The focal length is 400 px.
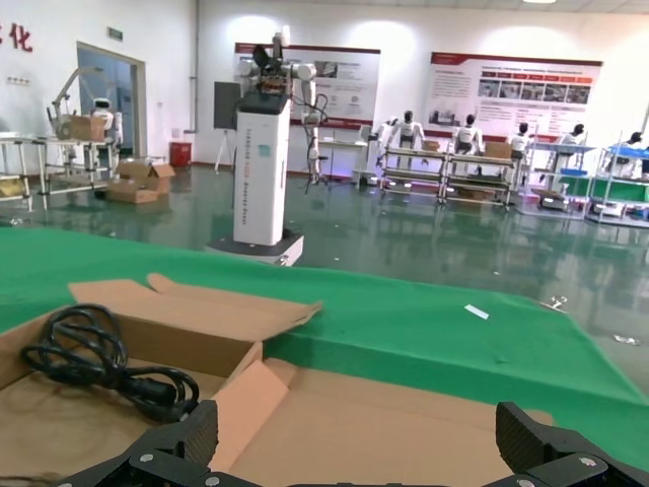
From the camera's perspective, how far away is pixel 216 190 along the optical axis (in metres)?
5.720

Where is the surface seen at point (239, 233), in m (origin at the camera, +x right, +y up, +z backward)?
(-0.588, 0.082, -2.697)

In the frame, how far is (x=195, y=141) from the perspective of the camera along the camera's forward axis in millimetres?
7130

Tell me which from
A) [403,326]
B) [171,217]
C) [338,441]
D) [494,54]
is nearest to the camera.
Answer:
[338,441]

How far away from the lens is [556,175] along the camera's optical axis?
554.5 cm

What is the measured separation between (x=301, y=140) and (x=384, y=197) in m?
1.622

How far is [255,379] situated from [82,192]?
554.2 centimetres

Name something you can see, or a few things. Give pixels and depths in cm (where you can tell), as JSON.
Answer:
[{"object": "cord", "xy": [96, 355]}, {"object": "bare lid", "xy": [407, 420], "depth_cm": 40.0}]

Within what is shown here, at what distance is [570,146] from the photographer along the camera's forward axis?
5527 millimetres

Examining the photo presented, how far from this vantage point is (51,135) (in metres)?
4.901

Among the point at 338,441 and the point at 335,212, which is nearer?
the point at 338,441

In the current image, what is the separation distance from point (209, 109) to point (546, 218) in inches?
223.13

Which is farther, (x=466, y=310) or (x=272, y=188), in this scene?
(x=272, y=188)

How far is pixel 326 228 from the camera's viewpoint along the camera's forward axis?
416.9 centimetres

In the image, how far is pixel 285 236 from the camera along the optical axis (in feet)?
9.672

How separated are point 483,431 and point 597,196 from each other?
5.879m

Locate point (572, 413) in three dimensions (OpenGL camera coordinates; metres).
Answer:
(0.271, -0.185, -0.433)

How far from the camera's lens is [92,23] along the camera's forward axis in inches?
206.19
